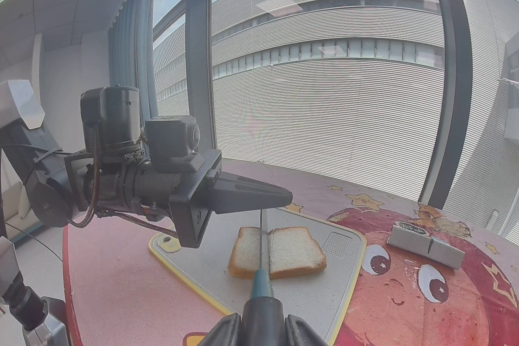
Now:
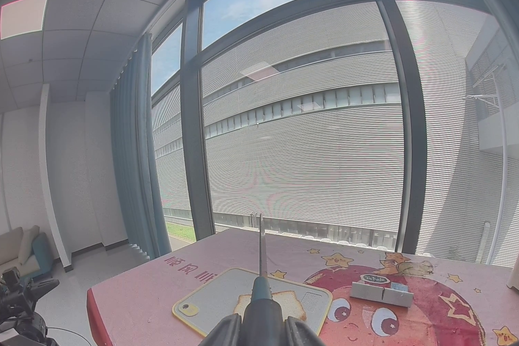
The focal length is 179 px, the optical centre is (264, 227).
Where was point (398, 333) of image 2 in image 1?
[448, 300]
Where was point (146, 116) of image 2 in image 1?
[146, 51]
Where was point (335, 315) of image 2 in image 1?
[372, 265]
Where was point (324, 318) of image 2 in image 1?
[358, 268]
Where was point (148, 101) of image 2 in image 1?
[149, 35]
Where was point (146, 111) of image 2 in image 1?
[146, 45]
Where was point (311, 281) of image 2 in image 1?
[336, 219]
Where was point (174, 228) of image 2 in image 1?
hidden
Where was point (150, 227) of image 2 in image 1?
hidden
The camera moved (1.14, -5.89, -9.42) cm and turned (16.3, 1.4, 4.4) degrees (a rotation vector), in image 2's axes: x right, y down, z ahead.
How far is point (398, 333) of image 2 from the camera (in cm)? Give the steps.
In image 1: (448, 300)
Lens distortion: too large to triangulate
Depth ≈ 21.0 cm
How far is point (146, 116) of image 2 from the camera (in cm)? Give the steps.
In image 1: (146, 51)
Lens distortion: too large to triangulate
Depth ≈ 146.8 cm
